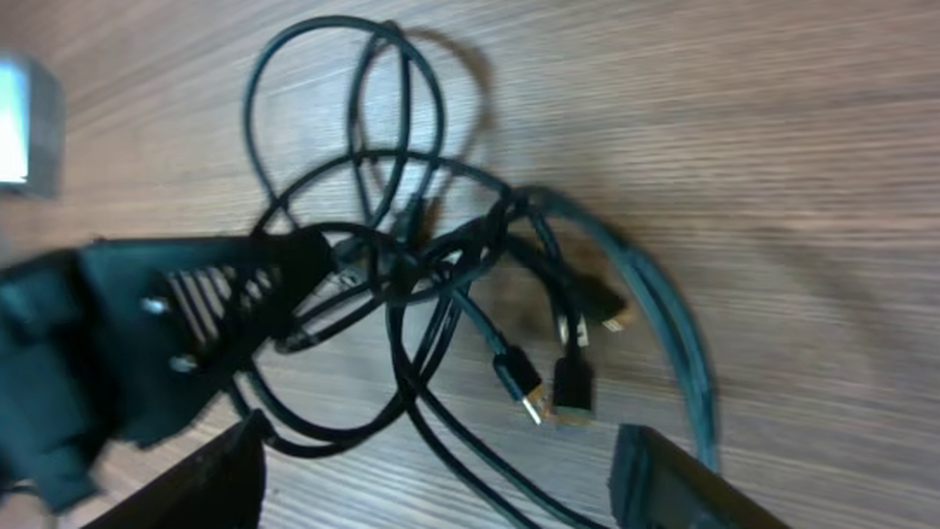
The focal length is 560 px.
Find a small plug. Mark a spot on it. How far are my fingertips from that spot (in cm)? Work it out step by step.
Where the fingertips would meet: at (445, 452), depth ≈ 9.5 cm
Small plug: at (512, 365), depth ≈ 26.5 cm
Ahead = object depth − fingertip depth = 26.5 − 9.5 = 17.0 cm
Right of the fingertips ≈ 3.1 cm
Down from the fingertips ≈ 2.1 cm
Distance = √(ahead² + right² + down²) = √(17.0² + 3.1² + 2.1²) = 17.4 cm
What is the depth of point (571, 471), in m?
0.26
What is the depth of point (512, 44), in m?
0.28
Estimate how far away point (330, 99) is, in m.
0.34
